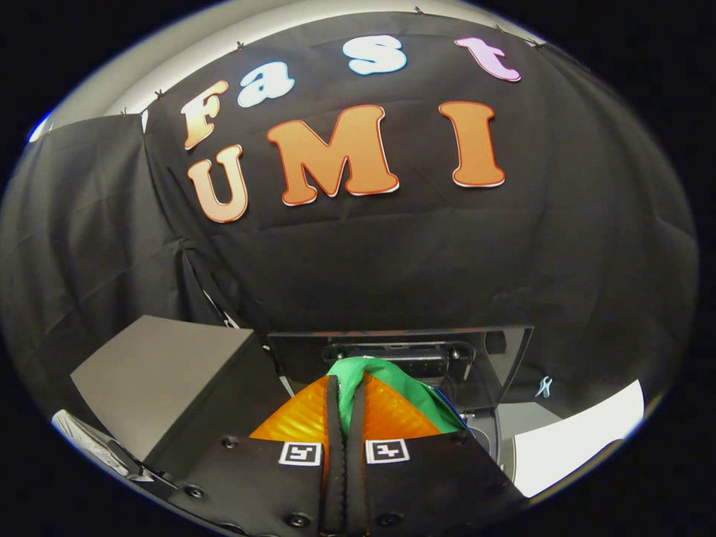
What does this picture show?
A fisheye view shows a gripper with orange fingers and green cloth at its tips, facing a black curtain with colourful letters that spell "Fast UMI".
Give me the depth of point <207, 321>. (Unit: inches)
40 in
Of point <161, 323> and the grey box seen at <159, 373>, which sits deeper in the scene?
point <161, 323>
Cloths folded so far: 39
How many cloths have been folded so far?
39 cloths
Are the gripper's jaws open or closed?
The jaws are closed together, with green cloth at their tips.
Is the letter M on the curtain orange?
Yes, the letter M is orange.
